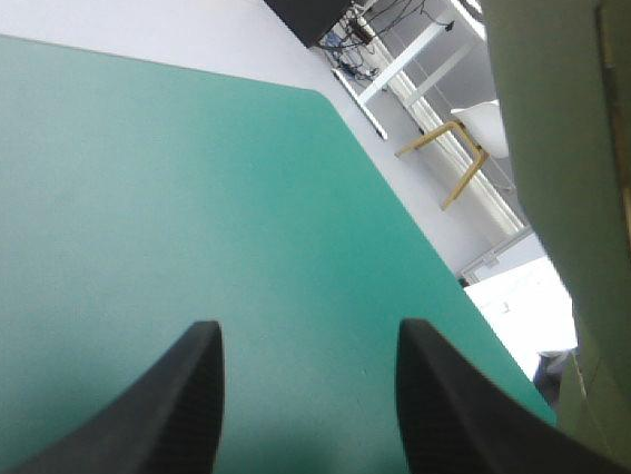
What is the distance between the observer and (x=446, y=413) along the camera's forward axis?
0.282ft

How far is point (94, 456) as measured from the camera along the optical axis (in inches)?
2.77

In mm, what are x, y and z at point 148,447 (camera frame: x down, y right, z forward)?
(27, -22, 73)

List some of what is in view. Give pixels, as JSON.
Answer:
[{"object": "bare cover", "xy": [125, 197]}, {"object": "box", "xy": [580, 197]}]

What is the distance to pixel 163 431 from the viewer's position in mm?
78

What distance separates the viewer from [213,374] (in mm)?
107

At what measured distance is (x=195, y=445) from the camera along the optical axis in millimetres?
96

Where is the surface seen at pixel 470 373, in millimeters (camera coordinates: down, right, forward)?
(23, 26, 93)

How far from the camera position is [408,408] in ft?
0.356

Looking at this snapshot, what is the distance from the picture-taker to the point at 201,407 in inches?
3.91

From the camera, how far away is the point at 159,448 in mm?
76
